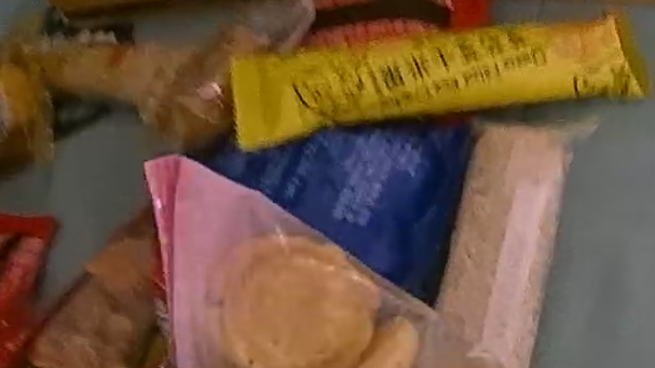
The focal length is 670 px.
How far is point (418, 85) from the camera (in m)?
0.21
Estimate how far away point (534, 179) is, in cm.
19.2
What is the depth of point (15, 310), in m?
0.26
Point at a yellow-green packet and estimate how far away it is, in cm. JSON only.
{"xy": [522, 64], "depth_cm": 20.6}
